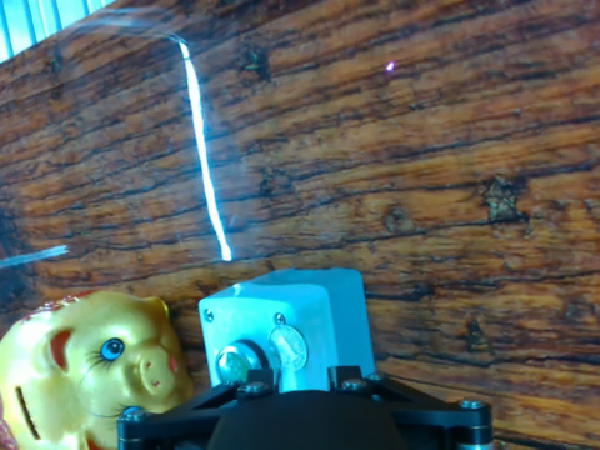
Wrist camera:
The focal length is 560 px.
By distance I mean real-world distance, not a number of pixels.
the spot at x=188, y=39–the spot at x=311, y=118 distance: 11.5 centimeters
the spot at x=520, y=48–the small silvery coin at pixel x=288, y=344 distance: 18.5 centimeters
the spot at x=123, y=376–the spot at x=116, y=349 distance: 1.9 centimeters
the spot at x=509, y=39–the spot at x=443, y=308 distance: 14.5 centimeters
